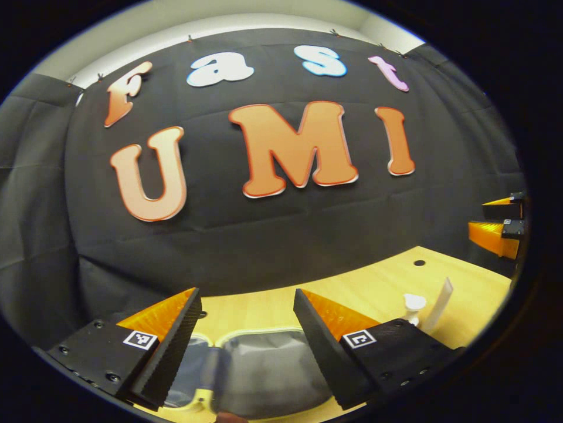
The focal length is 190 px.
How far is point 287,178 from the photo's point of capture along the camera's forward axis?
56.7 cm

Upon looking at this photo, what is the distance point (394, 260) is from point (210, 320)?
0.760 metres

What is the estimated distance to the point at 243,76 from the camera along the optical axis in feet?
1.567

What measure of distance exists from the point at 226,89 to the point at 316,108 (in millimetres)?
305

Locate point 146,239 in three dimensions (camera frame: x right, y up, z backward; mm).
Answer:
(-472, -116, -534)

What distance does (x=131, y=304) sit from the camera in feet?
1.719

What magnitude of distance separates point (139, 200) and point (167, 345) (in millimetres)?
626

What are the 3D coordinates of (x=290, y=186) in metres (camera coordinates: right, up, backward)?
(0.028, 0.087, -0.575)

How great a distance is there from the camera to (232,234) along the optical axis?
1.895 feet

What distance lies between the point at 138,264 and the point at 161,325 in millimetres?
688

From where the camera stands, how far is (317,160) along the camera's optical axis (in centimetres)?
57.1

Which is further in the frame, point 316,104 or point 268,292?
point 268,292

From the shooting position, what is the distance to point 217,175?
525 mm

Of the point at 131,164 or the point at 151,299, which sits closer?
the point at 131,164

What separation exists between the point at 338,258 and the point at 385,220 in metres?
0.261

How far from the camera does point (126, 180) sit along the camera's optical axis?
18.78 inches

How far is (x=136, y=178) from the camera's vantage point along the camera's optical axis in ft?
1.588

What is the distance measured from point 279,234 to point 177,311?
0.521 metres

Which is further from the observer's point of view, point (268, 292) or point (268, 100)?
point (268, 292)

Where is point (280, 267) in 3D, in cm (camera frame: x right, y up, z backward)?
(0.0, -22.3, -64.3)

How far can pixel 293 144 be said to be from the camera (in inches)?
21.38
